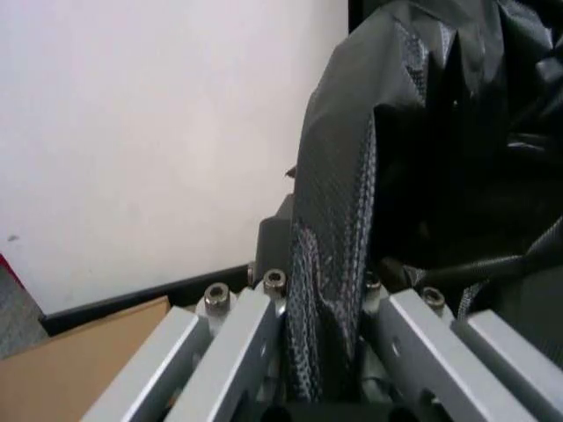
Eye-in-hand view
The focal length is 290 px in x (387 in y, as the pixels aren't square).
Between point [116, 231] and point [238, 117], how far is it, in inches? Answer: 10 inches
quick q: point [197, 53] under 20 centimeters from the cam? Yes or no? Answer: no
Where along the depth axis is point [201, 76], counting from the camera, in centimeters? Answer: 39 centimeters
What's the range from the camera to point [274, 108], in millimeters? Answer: 427 millimeters
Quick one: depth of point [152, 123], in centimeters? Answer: 41 centimeters
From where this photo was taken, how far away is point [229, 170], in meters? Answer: 0.46 meters
